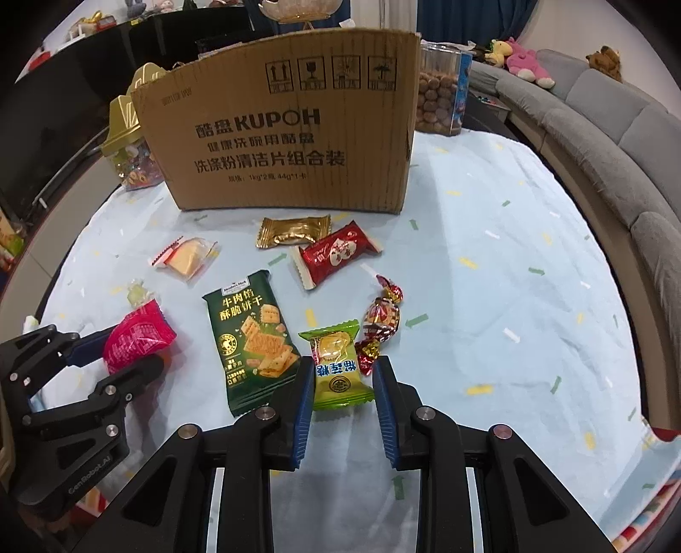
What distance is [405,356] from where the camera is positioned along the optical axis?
15.0 cm

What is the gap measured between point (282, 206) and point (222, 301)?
0.110 metres

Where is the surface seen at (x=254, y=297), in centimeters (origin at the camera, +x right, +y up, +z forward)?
(-5.9, -0.3, 16.4)

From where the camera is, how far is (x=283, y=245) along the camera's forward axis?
203mm

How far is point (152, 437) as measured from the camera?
0.393ft

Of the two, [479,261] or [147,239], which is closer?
[479,261]

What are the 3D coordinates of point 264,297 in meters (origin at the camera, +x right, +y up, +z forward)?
(-0.052, -0.003, 0.165)

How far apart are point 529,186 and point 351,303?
276mm

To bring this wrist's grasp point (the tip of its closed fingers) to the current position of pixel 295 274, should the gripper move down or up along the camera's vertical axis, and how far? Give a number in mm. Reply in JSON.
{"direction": "up", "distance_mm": 50}

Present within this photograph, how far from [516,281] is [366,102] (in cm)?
16.9

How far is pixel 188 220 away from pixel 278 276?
0.139m

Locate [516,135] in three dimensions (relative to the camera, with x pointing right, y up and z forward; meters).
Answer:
(1.089, 1.000, 1.177)

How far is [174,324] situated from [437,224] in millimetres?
228

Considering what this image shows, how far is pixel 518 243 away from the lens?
0.644 feet

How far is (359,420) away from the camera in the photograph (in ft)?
0.429

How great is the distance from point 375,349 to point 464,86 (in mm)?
375

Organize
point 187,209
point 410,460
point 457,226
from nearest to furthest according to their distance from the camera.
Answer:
1. point 410,460
2. point 457,226
3. point 187,209

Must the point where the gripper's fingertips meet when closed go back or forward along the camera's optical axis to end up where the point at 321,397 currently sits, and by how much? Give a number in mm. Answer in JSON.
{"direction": "back", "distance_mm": 20}

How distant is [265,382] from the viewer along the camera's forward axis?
0.453 feet

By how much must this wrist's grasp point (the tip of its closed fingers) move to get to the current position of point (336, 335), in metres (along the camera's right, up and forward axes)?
(-0.005, 0.016, -0.008)

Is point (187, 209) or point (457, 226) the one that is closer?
point (457, 226)

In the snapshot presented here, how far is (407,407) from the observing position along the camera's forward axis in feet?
0.261

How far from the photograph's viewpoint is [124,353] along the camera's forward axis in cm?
11.8

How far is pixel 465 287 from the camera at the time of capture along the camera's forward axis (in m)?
0.174

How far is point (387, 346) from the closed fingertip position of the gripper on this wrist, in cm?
3.6

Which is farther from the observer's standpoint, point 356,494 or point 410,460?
point 356,494

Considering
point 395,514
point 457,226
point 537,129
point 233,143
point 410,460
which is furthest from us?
point 537,129
